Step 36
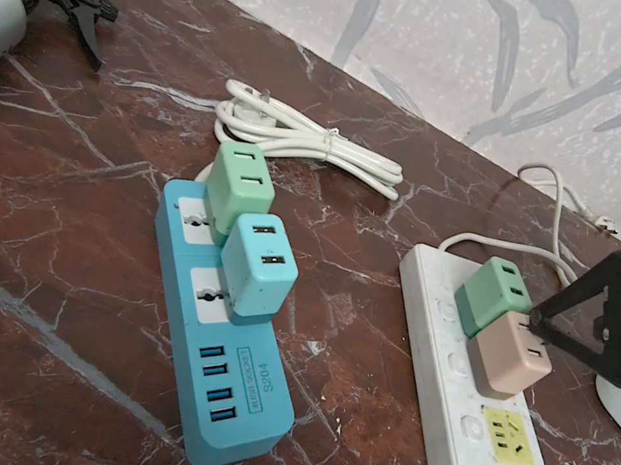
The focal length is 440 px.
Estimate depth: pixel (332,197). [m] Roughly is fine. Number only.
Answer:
0.40
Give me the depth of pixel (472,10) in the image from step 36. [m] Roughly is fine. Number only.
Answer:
0.52
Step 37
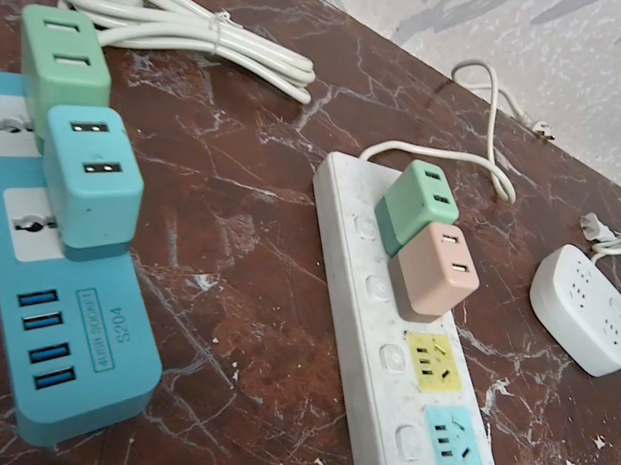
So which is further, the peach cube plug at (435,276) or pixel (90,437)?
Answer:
peach cube plug at (435,276)
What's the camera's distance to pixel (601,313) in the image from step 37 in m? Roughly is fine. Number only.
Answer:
0.37
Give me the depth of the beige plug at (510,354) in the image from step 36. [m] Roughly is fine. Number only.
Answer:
0.27
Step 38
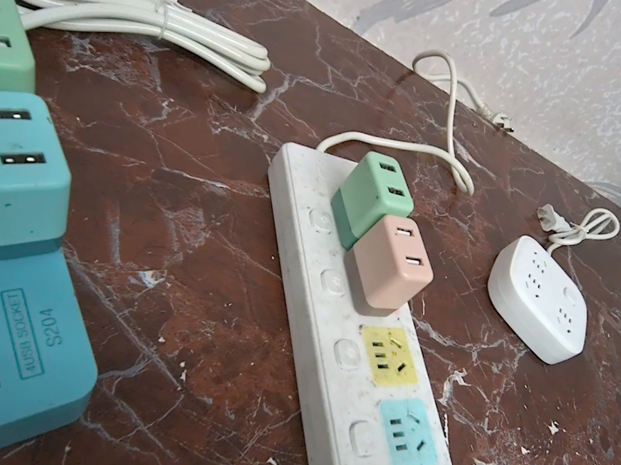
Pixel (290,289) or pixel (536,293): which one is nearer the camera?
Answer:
pixel (290,289)
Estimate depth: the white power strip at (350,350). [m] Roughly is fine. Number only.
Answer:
0.24
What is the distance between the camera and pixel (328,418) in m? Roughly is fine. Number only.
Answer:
0.22
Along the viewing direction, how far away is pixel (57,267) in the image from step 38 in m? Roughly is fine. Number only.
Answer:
0.19
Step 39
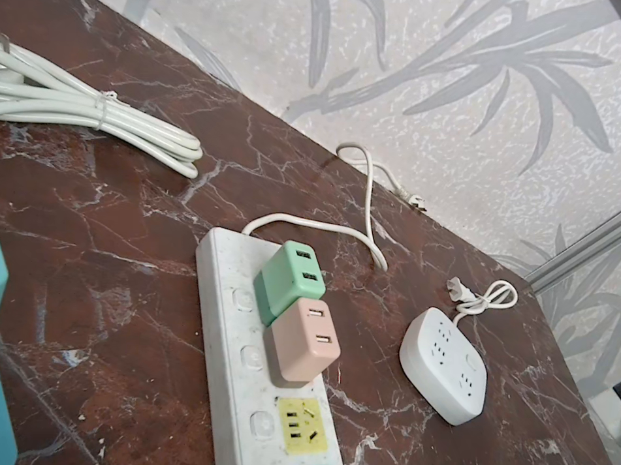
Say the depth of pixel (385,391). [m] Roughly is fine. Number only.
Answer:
0.40
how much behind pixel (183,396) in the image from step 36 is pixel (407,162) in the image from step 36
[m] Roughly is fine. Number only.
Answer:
0.26
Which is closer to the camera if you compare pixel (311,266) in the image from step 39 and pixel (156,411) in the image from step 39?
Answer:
pixel (156,411) in the image from step 39
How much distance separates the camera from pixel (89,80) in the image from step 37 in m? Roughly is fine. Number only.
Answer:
0.19
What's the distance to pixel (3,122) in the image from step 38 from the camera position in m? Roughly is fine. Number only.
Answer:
0.16
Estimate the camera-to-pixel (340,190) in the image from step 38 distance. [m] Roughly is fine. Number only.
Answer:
0.29
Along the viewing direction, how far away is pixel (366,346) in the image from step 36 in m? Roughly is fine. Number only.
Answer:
0.31
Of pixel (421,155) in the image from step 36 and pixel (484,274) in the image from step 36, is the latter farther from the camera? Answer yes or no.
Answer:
No.
